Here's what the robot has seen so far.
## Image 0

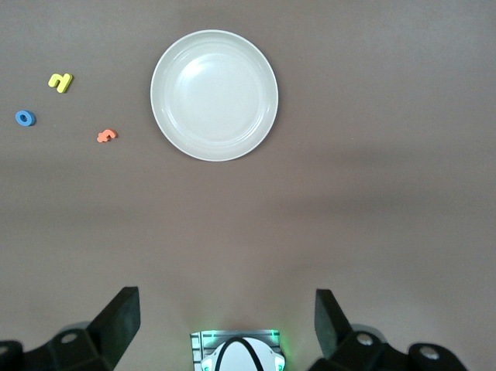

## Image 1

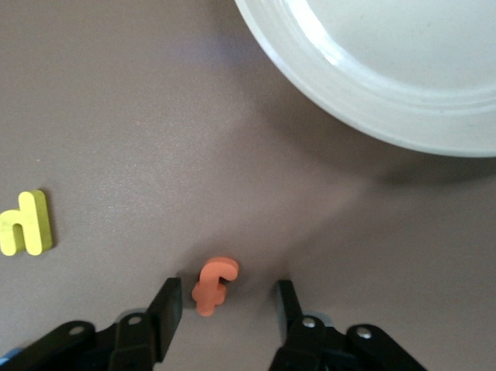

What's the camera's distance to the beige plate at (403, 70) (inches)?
Approx. 5.0 inches.
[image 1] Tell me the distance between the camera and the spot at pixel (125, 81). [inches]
Approx. 5.7 inches.
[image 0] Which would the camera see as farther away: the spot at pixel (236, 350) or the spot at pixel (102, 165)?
The spot at pixel (236, 350).
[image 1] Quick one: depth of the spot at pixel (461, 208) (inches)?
Approx. 5.4 inches.
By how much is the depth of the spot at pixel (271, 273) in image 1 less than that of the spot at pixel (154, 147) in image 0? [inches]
14.3 inches.
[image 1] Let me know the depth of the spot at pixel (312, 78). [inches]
Approx. 4.5 inches.
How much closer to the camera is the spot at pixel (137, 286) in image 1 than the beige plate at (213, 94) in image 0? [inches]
12.8 inches.
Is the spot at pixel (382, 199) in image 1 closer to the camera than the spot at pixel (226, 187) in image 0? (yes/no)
Yes.
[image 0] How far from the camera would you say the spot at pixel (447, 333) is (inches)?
Approx. 26.5 inches.
